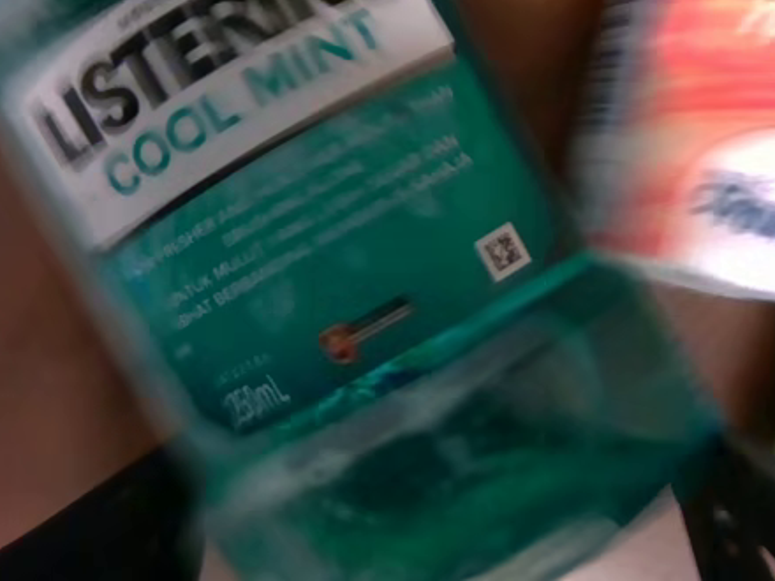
[request] The bottle at [414, 377], left or right of the fingertips, and how much, in mm? Use signs: + is right.
[reply] -1
[request] What's the vertical misalignment between the gripper heading and the bottle at [414, 377], seen in the wrist cam, in mm? Use signs: + is down.
[reply] -28
[request] distance camera the bottle at [414, 377]
(Unit: mm)
[reply] 72
